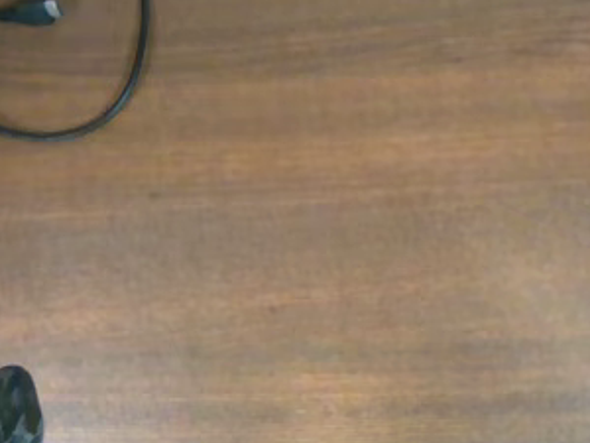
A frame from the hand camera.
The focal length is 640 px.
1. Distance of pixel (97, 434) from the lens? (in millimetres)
Roughly 455 mm.
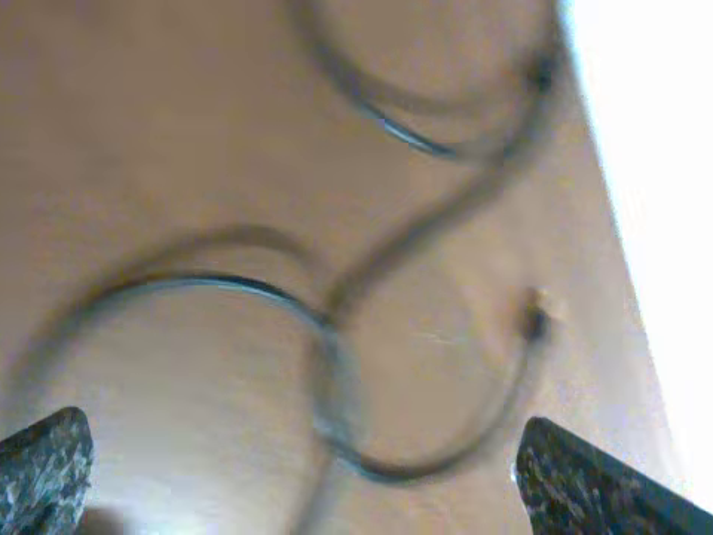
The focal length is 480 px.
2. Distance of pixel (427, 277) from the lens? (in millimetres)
Roughly 255 mm.
